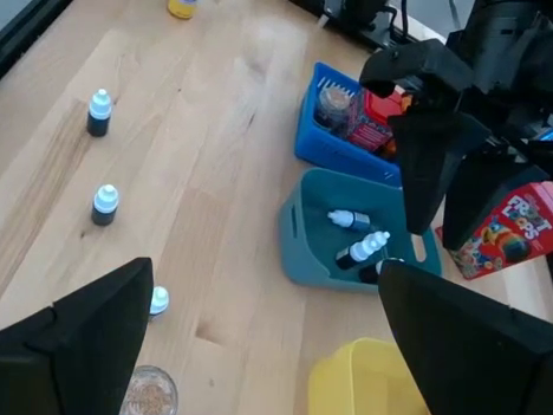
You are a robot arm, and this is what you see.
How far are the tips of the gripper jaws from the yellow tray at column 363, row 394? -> Measured from the fingertips, the yellow tray is 28.9 cm away.
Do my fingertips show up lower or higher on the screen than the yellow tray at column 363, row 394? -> In the shot, the fingertips appear higher than the yellow tray at column 363, row 394.
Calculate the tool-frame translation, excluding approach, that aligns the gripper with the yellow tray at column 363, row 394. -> The in-plane displacement from the gripper axis to the yellow tray at column 363, row 394 amounts to 10.3 cm to the right and 21.4 cm down.
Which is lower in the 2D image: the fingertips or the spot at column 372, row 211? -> In the 2D image, the fingertips appear lower than the spot at column 372, row 211.
